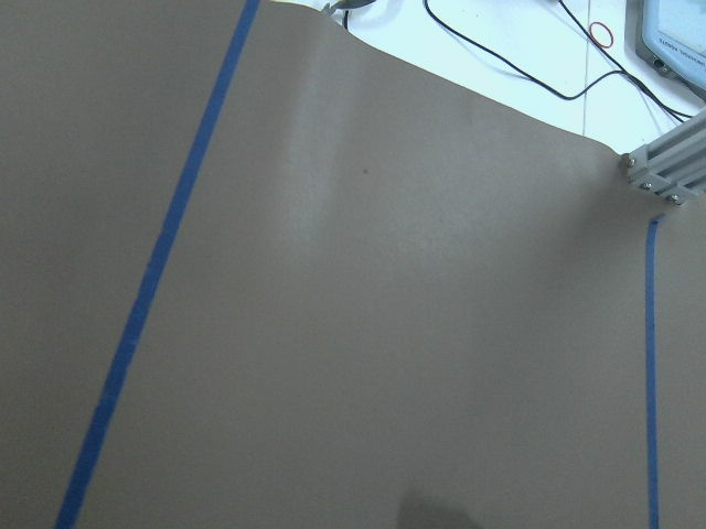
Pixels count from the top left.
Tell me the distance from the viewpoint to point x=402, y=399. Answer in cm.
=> The z-distance from the camera to point x=402, y=399 is 35.5 cm.
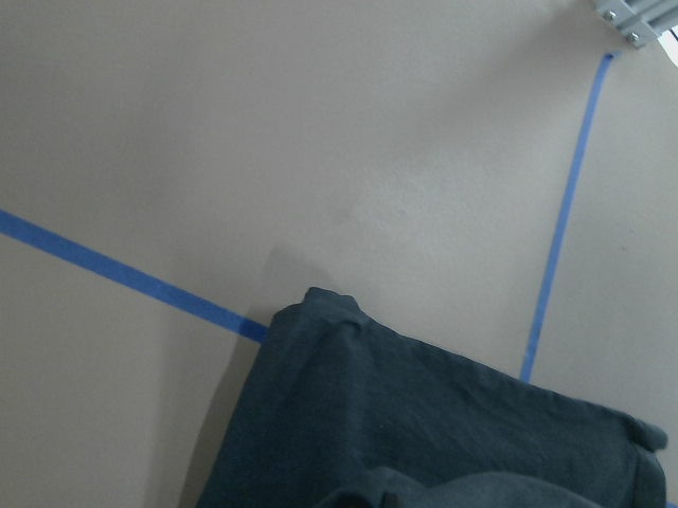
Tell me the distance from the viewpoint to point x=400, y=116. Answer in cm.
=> The z-distance from the camera to point x=400, y=116 is 34.1 cm.
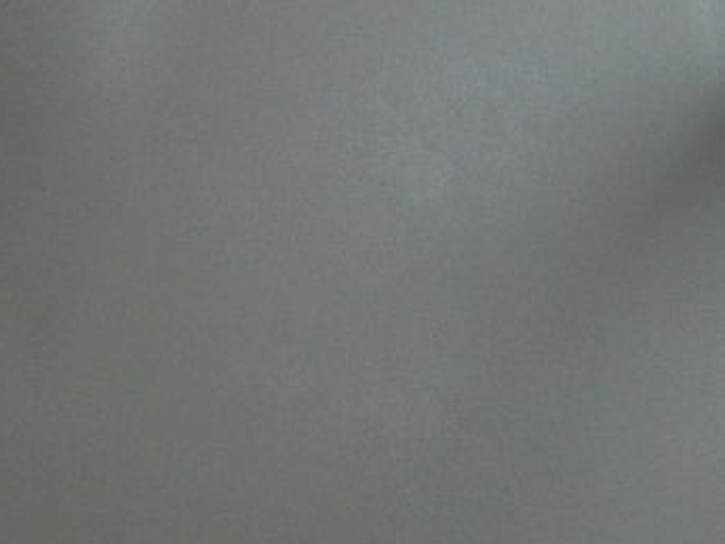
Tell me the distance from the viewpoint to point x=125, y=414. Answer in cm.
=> The z-distance from the camera to point x=125, y=414 is 29.1 cm.
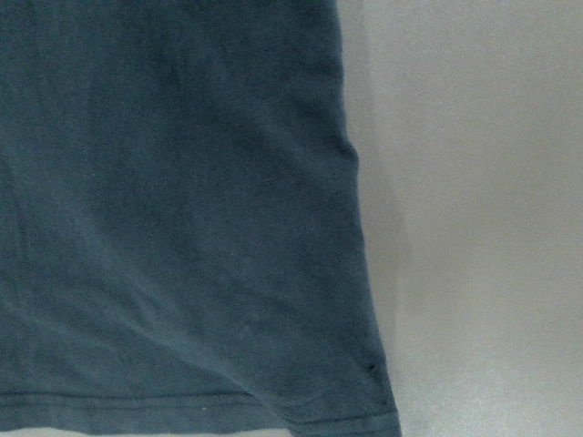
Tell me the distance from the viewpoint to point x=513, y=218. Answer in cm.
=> The z-distance from the camera to point x=513, y=218 is 16.8 cm.
